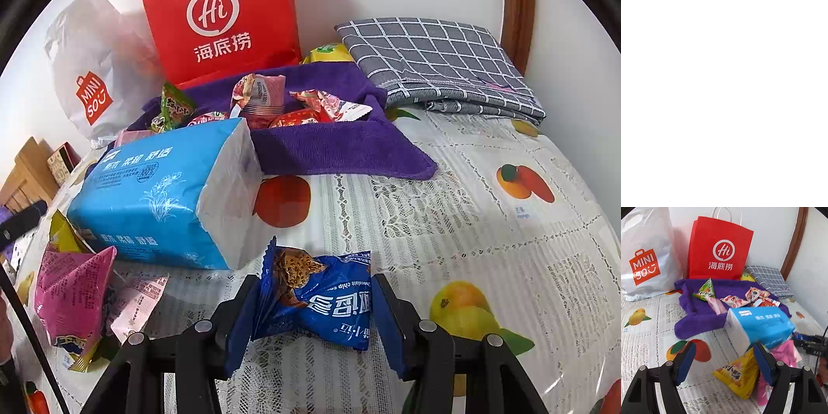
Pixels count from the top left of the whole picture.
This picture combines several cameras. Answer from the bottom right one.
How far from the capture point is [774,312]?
0.714 ft

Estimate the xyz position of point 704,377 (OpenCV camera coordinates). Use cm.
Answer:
(-3.2, 10.6, 13.1)

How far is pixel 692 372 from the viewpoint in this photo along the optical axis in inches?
5.20

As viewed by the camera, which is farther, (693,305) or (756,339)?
(693,305)

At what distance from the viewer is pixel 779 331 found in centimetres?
17.2

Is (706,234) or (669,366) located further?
(706,234)

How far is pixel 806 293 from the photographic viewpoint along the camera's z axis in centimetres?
54.4

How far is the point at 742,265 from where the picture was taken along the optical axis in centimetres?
38.7

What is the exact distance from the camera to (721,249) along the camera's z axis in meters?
0.308

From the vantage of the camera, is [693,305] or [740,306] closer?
[693,305]

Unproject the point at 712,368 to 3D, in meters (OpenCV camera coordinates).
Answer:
(-0.021, 0.097, 0.147)

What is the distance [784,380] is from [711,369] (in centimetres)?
12.7

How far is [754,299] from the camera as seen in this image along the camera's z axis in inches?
11.69

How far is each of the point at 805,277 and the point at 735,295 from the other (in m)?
0.605

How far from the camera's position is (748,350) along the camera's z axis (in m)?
0.152

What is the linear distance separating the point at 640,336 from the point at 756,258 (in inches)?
24.69

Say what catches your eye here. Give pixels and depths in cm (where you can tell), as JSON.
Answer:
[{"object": "green triangular packet", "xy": [705, 291], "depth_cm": 28.4}, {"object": "yellow snack packet", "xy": [739, 372], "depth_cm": 11.9}, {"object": "blue tissue pack", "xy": [760, 326], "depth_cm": 16.7}, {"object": "white Miniso plastic bag", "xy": [642, 253]}, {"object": "purple towel", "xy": [697, 312]}, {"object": "red Haidilao paper bag", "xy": [718, 249], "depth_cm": 30.2}]

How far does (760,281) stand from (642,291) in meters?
0.486
